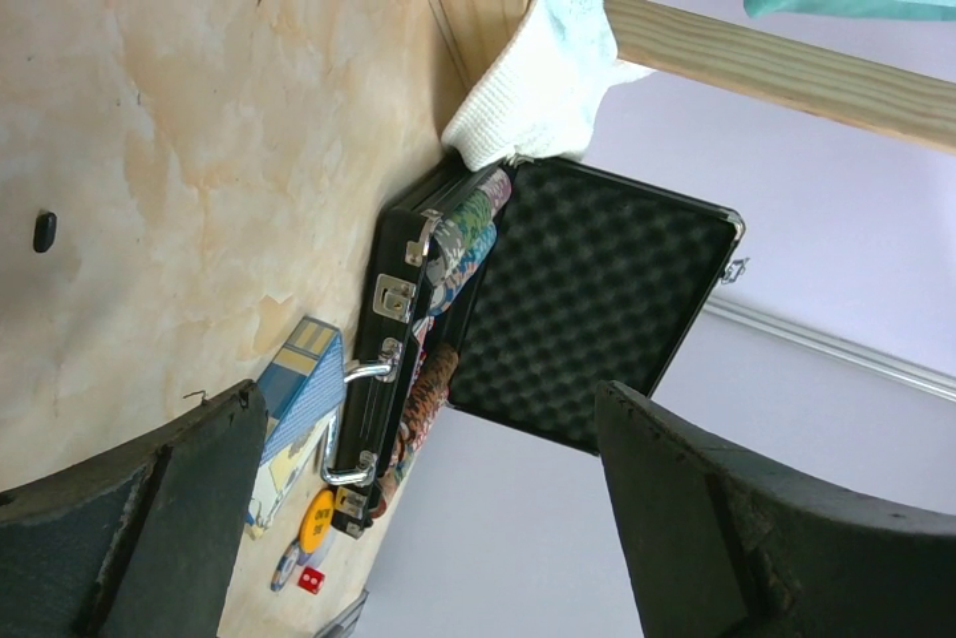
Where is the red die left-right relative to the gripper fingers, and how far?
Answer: left: 9.9 centimeters
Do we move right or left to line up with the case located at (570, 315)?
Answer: right
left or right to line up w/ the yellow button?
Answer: left
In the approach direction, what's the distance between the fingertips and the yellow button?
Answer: 8.3 centimeters
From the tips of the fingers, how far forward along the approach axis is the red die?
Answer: 6.4 centimeters
